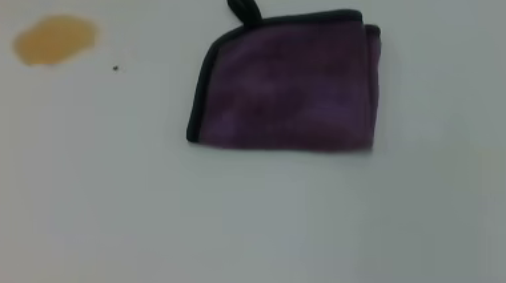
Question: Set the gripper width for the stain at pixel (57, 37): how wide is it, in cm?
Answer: Around 5.9 centimeters, I'd say.

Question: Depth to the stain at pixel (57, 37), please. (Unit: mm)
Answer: 616 millimeters from the camera.

